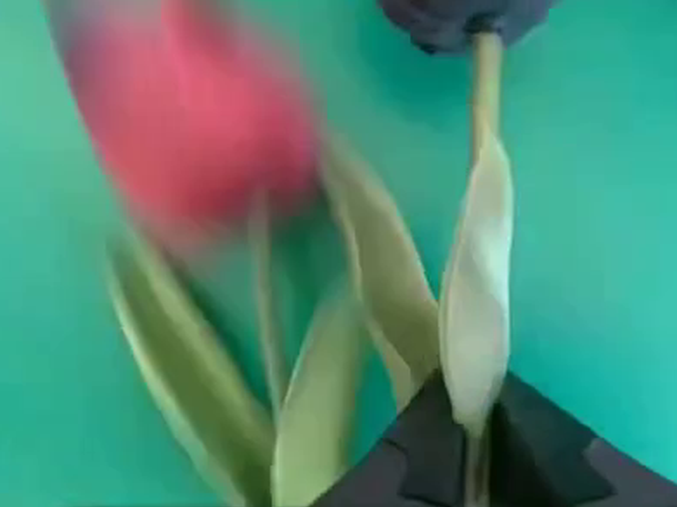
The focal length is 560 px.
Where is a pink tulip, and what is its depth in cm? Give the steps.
Pixel: (193, 101)
Endpoints: (95, 147), (295, 74)
Apparent span = sqrt((295 - 95)^2 + (147 - 74)^2) = 213 px
Actual span ≈ 4.4 cm
Depth = focal length * actual span / apparent span = 560 * 4.4 / 213 = 11.6 cm
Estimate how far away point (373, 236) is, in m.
0.116
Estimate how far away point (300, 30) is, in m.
0.122
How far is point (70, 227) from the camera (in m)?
0.120
